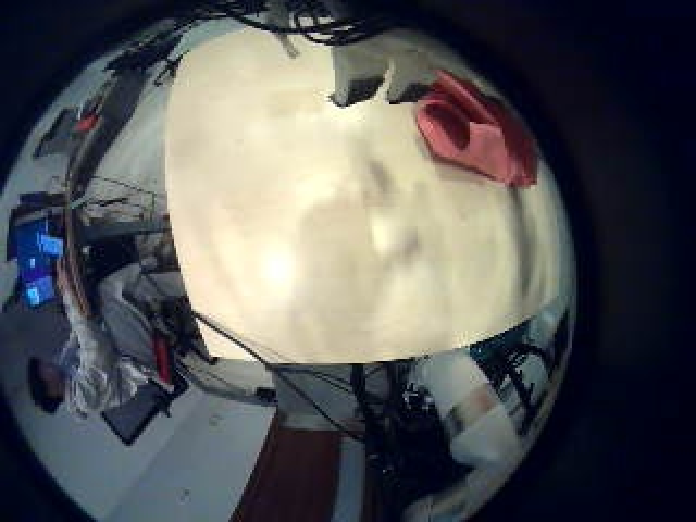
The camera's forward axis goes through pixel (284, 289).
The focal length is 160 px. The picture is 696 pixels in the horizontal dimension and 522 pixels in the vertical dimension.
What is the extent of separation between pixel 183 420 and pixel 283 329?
188.8cm

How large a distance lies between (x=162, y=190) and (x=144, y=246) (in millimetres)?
544

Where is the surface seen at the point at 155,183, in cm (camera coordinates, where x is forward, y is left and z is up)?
(103.6, 115.8, 95.0)

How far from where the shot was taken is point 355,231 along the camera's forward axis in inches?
6.27

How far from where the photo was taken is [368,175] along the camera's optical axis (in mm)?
136

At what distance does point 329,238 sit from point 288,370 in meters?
0.433

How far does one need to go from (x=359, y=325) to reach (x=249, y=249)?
0.168m

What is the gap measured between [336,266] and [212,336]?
0.226m

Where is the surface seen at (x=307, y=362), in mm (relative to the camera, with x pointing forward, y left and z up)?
(229, -34, -109)

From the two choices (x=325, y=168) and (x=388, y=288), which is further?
(x=388, y=288)

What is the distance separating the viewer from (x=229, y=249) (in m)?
0.201

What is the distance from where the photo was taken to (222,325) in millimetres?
246

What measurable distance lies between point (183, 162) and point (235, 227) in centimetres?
14.4

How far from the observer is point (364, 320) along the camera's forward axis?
0.616 ft

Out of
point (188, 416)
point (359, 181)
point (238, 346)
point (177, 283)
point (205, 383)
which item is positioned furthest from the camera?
point (205, 383)

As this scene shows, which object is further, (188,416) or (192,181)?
(188,416)

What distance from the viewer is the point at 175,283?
788mm

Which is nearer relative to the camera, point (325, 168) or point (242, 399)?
point (325, 168)

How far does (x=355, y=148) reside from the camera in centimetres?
12.9

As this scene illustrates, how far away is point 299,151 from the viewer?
0.144 metres

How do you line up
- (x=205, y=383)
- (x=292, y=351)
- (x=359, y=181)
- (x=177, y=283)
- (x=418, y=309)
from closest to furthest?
(x=359, y=181)
(x=418, y=309)
(x=292, y=351)
(x=177, y=283)
(x=205, y=383)

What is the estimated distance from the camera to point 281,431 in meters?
1.103

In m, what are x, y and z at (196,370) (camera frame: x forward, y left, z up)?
(1.552, 0.974, -0.906)
